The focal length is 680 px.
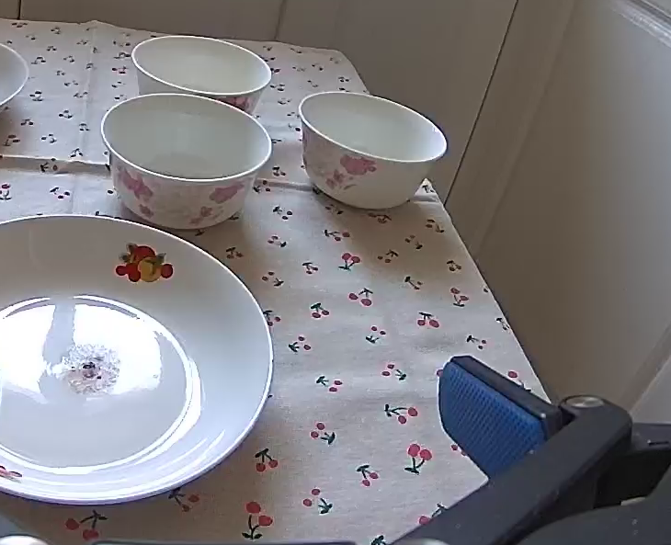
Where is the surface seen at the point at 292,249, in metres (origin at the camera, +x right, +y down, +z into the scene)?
(-0.028, -0.015, 0.442)

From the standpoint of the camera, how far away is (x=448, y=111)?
1.140 m

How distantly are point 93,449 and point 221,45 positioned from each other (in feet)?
1.277

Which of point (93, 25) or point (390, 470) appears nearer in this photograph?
point (390, 470)

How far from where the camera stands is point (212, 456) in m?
0.264

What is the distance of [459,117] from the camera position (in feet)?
3.784

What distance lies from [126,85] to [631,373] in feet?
2.230

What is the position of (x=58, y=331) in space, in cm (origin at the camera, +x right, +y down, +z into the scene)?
(-13.9, 3.2, 32.8)

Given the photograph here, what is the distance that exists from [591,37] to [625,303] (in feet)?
1.207

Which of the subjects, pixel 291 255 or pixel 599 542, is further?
pixel 291 255

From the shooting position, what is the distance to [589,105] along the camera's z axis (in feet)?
2.936

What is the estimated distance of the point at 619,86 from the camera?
83.0cm

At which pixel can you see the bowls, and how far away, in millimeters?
[190,157], 462 millimeters

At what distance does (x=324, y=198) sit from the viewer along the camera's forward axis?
501mm

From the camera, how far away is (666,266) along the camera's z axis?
0.761 m

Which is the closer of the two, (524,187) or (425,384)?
(425,384)

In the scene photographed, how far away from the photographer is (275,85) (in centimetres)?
64.4

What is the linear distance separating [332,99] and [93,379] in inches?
11.92
